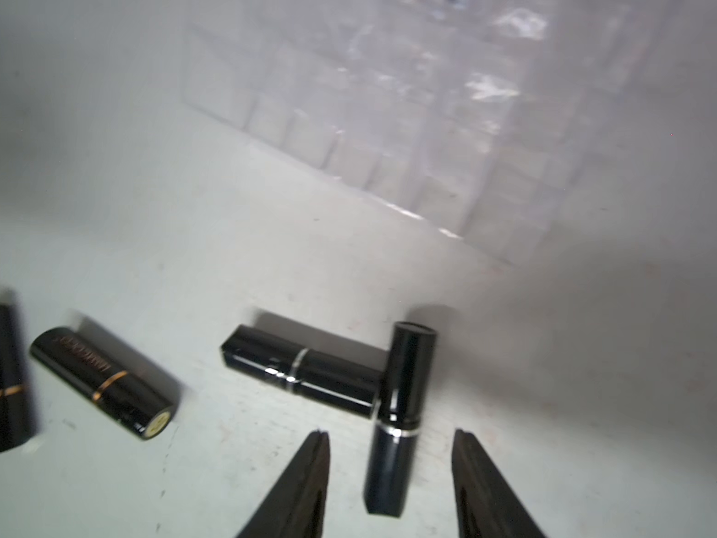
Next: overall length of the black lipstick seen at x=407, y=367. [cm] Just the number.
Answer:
7.8
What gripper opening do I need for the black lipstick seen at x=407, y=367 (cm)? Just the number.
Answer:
1.9
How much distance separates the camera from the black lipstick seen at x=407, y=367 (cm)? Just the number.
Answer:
13.0
